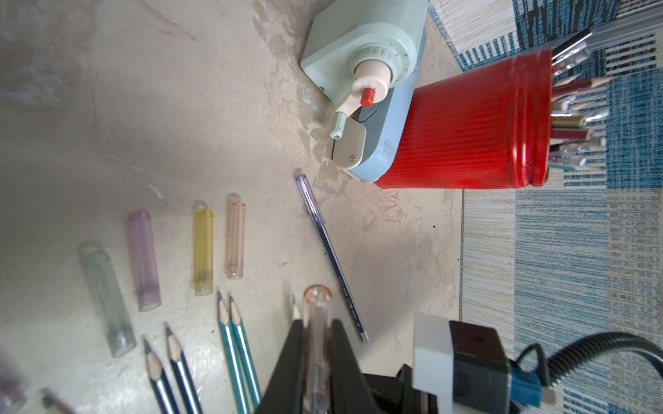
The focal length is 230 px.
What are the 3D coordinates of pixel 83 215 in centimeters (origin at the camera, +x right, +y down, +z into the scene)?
(-10.8, 0.6, 10.5)

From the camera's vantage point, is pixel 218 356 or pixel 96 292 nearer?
pixel 96 292

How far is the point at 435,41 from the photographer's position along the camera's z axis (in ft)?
1.439

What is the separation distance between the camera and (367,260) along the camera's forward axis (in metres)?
0.271

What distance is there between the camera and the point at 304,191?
195 mm

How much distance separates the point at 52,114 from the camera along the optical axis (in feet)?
0.324

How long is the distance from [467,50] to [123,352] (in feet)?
2.470

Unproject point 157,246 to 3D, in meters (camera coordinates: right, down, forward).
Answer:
(-0.088, 0.023, 0.125)

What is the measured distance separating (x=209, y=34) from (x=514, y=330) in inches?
30.64

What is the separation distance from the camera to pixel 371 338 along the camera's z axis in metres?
0.278

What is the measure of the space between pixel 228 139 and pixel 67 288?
0.103 meters

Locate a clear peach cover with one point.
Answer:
(316, 308)

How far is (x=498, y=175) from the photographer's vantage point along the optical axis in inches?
7.51

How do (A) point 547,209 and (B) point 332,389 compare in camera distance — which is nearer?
(B) point 332,389

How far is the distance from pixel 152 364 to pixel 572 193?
750mm

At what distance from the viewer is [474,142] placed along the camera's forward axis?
0.187 metres

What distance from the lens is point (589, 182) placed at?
0.489 metres

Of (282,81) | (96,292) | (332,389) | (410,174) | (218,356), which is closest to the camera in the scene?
(332,389)
